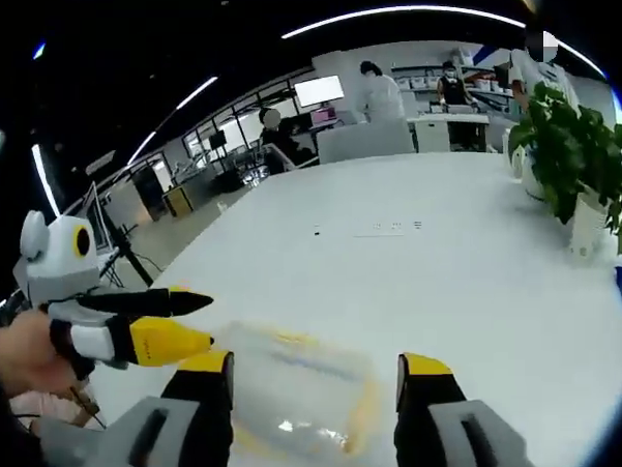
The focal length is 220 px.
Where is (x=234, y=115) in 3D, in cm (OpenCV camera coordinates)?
(-205.3, -322.6, 503.1)

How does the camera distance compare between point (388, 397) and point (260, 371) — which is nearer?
point (388, 397)

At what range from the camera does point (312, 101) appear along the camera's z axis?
2.49 meters

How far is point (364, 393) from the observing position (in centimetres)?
17.4

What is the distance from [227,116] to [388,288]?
20.616ft

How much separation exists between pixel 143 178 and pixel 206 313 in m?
6.52

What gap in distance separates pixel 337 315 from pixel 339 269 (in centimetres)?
9.4

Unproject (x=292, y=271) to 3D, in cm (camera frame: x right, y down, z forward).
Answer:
(-3.4, 6.9, 38.7)

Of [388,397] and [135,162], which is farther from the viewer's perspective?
[135,162]

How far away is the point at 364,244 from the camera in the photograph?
39.3 cm

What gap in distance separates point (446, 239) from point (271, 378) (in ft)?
1.15

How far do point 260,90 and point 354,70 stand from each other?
254.1 cm

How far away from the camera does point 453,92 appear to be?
2.46 metres

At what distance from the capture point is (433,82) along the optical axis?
3054 millimetres

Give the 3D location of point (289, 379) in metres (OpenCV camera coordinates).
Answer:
(-0.026, 0.169, 0.212)

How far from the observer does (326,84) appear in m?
2.41

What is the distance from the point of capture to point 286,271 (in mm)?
393

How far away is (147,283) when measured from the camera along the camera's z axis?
29.09 inches

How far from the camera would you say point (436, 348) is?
0.19 m

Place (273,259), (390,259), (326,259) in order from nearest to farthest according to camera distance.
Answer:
1. (390,259)
2. (326,259)
3. (273,259)

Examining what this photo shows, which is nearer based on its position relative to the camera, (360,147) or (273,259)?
(273,259)

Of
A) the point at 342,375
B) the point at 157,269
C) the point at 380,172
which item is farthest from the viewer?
the point at 157,269

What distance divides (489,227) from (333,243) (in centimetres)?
31.8
